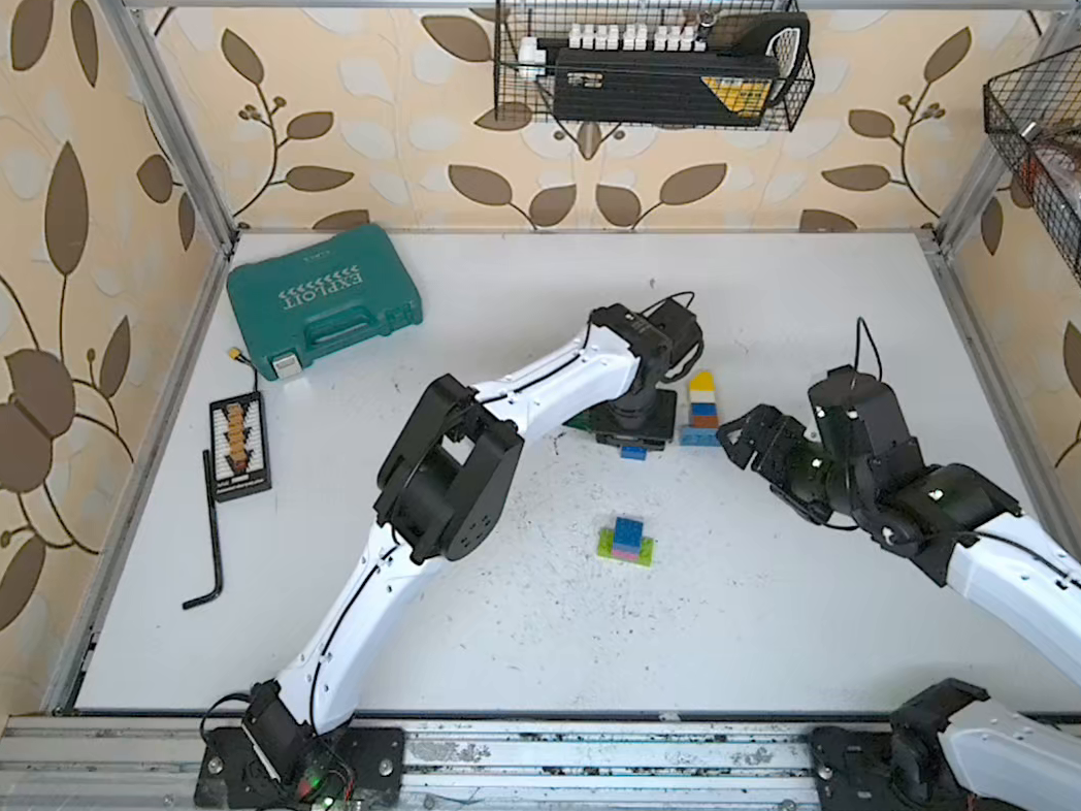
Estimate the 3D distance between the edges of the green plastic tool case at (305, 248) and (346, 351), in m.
0.180
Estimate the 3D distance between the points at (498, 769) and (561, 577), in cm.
20.3
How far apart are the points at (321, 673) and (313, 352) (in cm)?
49.4
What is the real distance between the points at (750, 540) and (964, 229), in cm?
67.2
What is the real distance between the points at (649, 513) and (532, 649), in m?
0.212
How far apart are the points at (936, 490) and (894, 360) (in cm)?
54.0
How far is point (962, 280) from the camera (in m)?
1.233
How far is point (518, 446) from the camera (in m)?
0.585
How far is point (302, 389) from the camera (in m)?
1.054
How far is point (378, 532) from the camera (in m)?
0.630
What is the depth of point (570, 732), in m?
0.781
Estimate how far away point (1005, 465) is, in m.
0.974
